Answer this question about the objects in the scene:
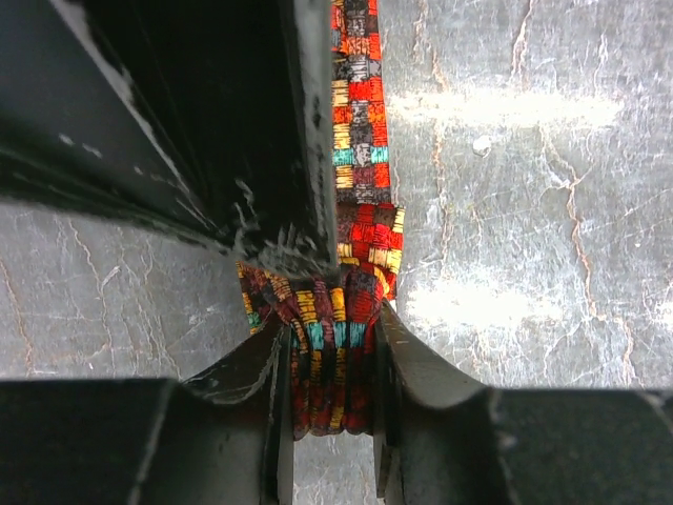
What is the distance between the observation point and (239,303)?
0.536 feet

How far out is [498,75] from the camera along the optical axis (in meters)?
0.14

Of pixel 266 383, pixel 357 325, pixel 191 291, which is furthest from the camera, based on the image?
pixel 191 291

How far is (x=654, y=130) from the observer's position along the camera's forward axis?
0.481 ft

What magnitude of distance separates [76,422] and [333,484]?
0.17 meters

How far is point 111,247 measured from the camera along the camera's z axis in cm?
16.1

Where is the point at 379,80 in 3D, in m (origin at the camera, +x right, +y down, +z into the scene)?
(0.012, -0.058, 0.137)

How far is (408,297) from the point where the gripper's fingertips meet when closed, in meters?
0.03

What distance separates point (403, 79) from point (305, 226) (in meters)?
0.09

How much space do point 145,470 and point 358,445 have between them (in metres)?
0.15

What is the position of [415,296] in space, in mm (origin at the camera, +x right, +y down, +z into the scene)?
(28, 16, 160)

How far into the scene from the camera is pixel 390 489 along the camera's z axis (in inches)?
3.38

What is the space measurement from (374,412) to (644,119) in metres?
0.14

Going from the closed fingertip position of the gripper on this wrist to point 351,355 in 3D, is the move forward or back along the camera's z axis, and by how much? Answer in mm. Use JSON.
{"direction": "back", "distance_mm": 29}

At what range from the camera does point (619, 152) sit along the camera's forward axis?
148 mm

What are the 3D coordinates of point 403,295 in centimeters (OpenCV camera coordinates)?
(2.3, 1.6, 16.1)

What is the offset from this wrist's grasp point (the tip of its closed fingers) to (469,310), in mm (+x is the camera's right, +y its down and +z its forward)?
(51, 3, 12)

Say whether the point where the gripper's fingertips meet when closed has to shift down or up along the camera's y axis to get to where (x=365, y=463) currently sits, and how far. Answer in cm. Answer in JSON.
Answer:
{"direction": "down", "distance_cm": 7.0}

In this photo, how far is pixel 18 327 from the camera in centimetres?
16.8

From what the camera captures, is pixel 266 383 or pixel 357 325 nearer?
pixel 266 383

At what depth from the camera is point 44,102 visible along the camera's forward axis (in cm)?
5.5

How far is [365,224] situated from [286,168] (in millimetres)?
69

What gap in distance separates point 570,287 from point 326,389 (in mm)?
103

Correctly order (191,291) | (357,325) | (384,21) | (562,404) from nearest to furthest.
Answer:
(562,404), (357,325), (384,21), (191,291)

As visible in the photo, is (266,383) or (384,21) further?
(384,21)

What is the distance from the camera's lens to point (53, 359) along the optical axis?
0.559 ft

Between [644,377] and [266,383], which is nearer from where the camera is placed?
[266,383]
